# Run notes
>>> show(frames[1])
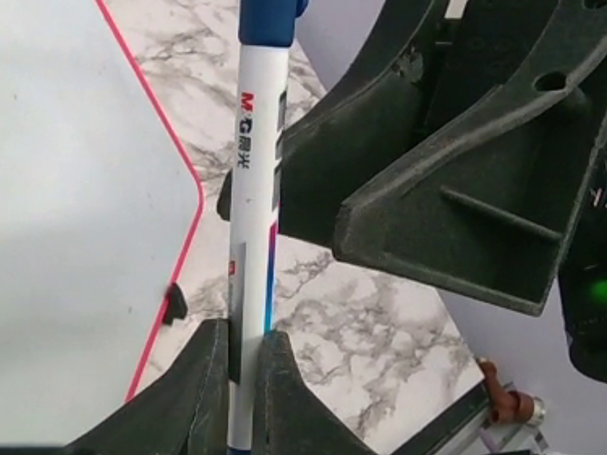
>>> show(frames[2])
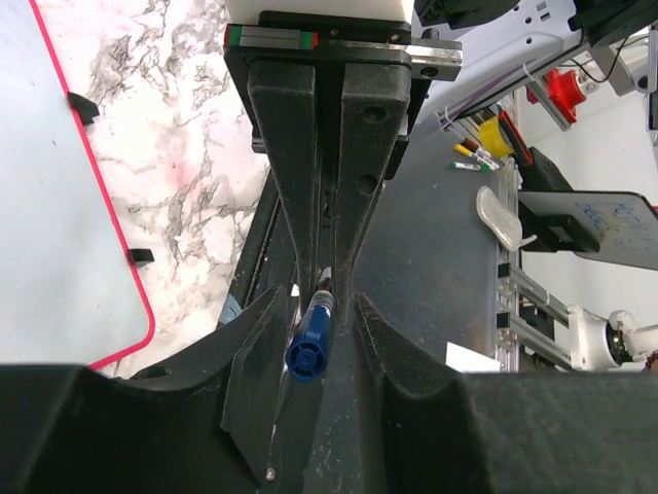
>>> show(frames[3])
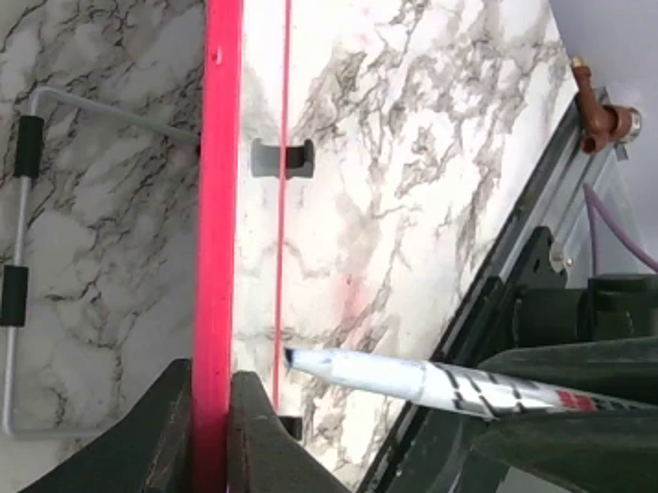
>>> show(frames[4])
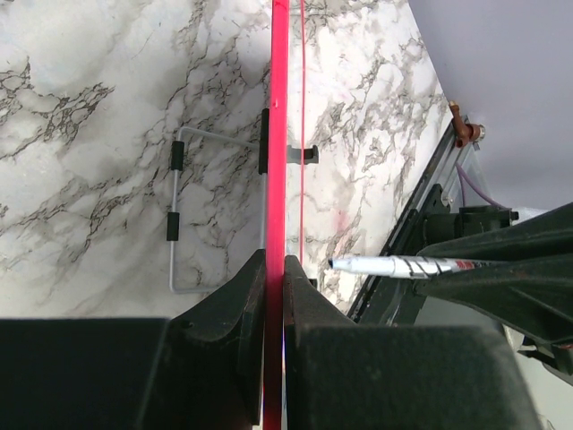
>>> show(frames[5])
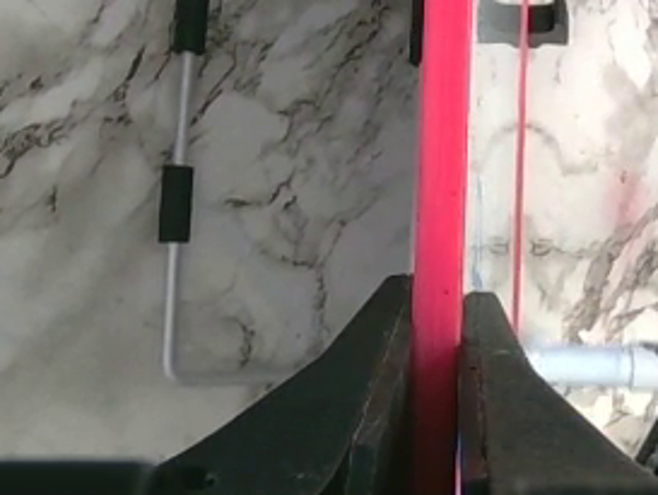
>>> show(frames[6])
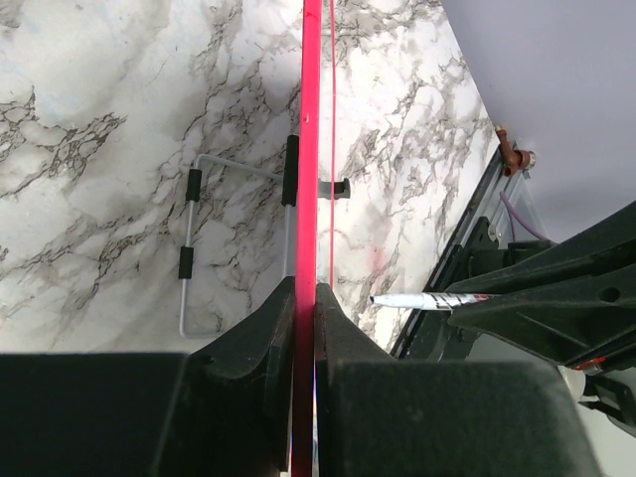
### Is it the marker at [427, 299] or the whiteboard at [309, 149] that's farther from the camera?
marker

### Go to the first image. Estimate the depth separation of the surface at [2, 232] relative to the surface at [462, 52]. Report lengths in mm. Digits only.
112

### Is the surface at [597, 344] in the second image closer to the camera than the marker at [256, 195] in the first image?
no

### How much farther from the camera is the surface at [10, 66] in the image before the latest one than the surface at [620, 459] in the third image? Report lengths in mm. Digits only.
140

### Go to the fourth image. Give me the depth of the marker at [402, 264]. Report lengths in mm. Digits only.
163

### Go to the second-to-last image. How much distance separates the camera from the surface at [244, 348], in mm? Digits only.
347

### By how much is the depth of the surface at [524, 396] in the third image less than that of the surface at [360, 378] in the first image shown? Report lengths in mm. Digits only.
482

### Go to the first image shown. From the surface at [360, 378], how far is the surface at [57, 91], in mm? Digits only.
402

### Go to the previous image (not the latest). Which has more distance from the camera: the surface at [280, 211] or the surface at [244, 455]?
surface at [280, 211]

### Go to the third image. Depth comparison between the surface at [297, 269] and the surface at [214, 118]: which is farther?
surface at [297, 269]

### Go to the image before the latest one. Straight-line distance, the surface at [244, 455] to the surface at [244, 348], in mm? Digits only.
265

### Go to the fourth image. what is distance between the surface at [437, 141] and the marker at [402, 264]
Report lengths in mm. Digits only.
591

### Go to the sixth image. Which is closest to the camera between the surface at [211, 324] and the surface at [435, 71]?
surface at [211, 324]

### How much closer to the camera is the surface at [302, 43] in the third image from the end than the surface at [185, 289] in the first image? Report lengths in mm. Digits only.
105

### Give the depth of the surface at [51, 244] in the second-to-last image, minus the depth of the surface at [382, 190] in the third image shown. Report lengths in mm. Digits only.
-201

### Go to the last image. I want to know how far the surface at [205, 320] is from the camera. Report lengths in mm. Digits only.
328

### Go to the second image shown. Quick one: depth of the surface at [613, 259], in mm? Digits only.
1084

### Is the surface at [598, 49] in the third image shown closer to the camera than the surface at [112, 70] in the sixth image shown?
no

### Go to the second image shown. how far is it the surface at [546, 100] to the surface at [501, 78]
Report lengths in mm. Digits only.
713

